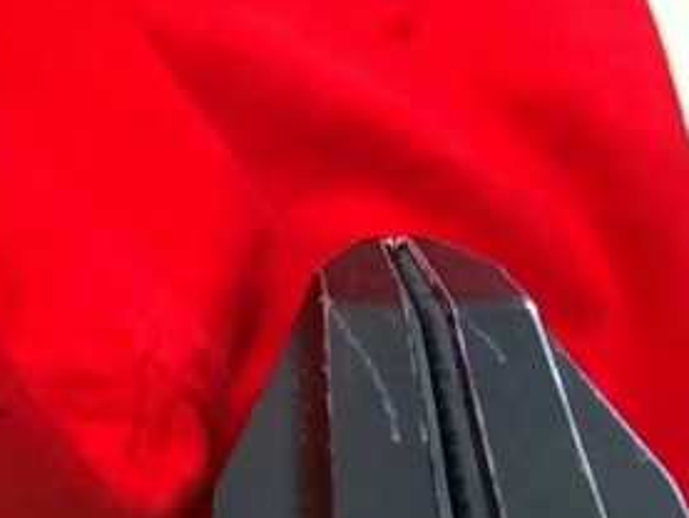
Query: What depth does the camera see the point at column 289, row 389 at?
Result: 7.0 cm
Query: What depth does the camera see the point at column 431, row 108 at?
Result: 12.0 cm
Query: What depth does the camera see the point at column 548, row 222 at?
Result: 11.8 cm
Query: What depth does the camera see the point at column 657, row 310 at?
Result: 12.0 cm
Query: What depth does the camera see the point at column 399, row 332 at?
Result: 7.2 cm
